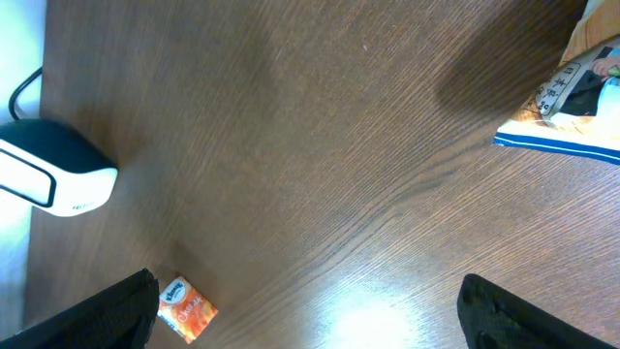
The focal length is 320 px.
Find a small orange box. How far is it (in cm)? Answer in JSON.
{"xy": [188, 311], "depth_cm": 43.0}
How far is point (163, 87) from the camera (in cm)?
32.5
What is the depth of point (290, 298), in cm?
38.2
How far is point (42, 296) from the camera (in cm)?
71.8
